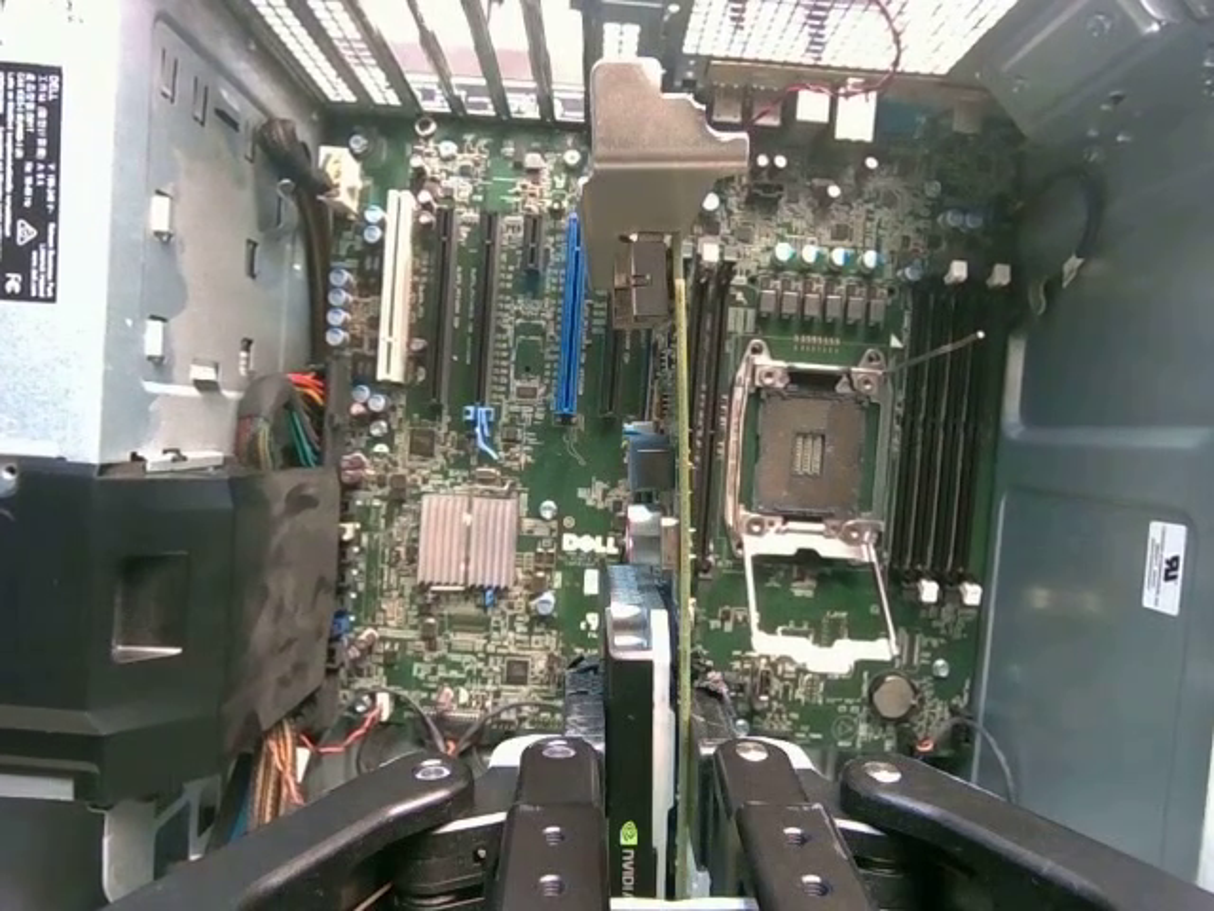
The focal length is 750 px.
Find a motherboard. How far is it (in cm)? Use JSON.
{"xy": [507, 464], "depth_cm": 35.4}
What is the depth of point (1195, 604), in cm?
23.3
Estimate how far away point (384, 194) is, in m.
0.348
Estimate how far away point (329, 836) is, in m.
0.083
